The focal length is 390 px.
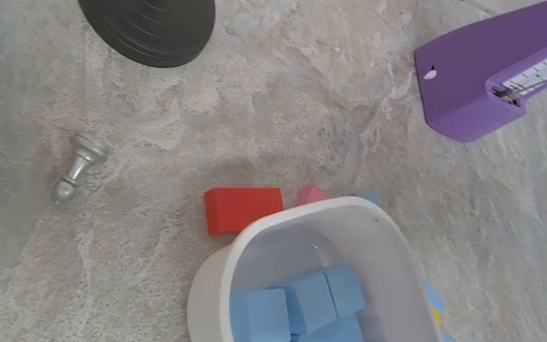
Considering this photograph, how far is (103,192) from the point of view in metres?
0.228

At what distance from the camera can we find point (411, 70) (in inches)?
19.72

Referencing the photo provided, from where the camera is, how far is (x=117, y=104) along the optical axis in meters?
0.248

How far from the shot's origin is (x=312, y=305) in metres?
0.269

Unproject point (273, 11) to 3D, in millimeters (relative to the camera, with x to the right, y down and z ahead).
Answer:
(-2, -144, 373)

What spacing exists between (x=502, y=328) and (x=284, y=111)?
317mm

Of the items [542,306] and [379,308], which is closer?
[379,308]

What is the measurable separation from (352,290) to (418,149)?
21.6cm

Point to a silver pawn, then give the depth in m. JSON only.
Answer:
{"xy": [80, 167], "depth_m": 0.211}

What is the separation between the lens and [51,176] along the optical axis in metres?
0.210

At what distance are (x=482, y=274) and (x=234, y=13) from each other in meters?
0.361

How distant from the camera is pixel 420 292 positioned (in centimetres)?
28.8

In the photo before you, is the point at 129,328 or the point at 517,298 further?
the point at 517,298

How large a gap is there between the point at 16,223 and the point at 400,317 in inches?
10.08

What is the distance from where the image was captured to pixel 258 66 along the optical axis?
34.1 centimetres

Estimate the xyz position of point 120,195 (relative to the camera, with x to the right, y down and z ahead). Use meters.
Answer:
(-0.097, 0.015, 0.235)

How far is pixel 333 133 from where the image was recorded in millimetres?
378

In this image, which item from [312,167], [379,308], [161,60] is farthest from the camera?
[312,167]
